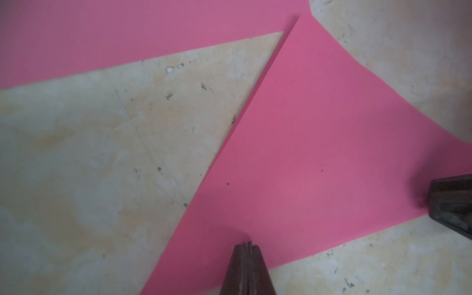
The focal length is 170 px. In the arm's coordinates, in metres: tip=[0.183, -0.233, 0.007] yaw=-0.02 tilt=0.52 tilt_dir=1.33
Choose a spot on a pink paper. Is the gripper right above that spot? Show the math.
Pink paper: pixel (327, 165)
Spot straight below the gripper: (239, 246)
Gap right in the picture ≈ 0.052 m
Gap up in the picture ≈ 0.044 m
Picture right, in the arm's axes = (cos(yaw), sin(yaw)) = (cos(-0.02), sin(-0.02)) = (1.000, -0.020)
Picture up, in the arm's axes = (-sin(yaw), cos(yaw)) = (0.020, 1.000)
Move = gap right × picture right + gap up × picture up = 0.052 × (1.000, -0.020) + 0.044 × (0.020, 1.000) = (0.053, 0.043) m
Goal = tip + move = (0.183, -0.233) + (0.053, 0.043) = (0.236, -0.190) m
Distance to move = √(0.053² + 0.043²) = 0.068 m
Lined up (within 0.02 m)? 0.068 ≥ 0.02, so no
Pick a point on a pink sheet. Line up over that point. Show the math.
Pink sheet: pixel (61, 38)
Spot straight below the gripper: (239, 246)
Gap right in the picture ≈ -0.093 m
Gap up in the picture ≈ 0.106 m
Picture right, in the arm's axes = (cos(yaw), sin(yaw)) = (cos(-0.02), sin(-0.02)) = (1.000, -0.020)
Picture up, in the arm's axes = (-sin(yaw), cos(yaw)) = (0.020, 1.000)
Move = gap right × picture right + gap up × picture up = -0.093 × (1.000, -0.020) + 0.106 × (0.020, 1.000) = (-0.091, 0.108) m
Goal = tip + move = (0.183, -0.233) + (-0.091, 0.108) = (0.092, -0.125) m
Distance to move = √((-0.091)² + 0.108²) = 0.141 m
Lined up already (within 0.02 m)? 0.141 ≥ 0.02, so no
